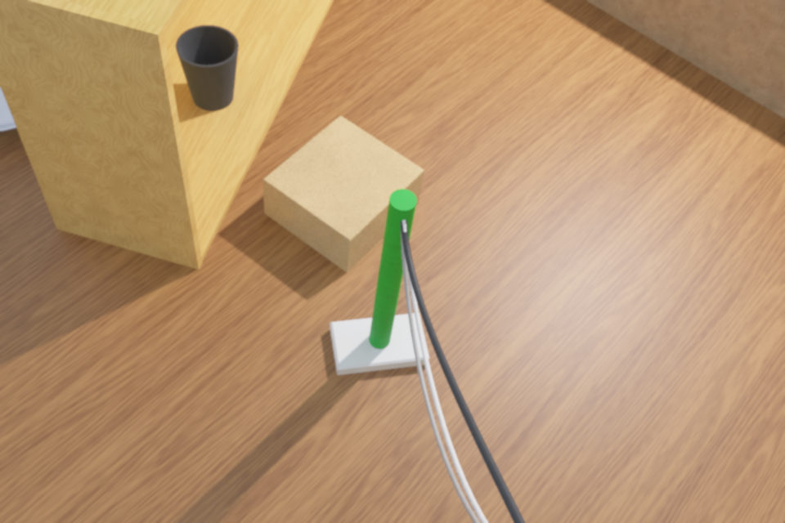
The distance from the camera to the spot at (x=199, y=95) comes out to 37.5 in.
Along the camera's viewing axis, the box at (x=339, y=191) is 34.0 in out.
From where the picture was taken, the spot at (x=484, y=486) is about 29.9 in away.
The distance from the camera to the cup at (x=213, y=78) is 36.4 in.
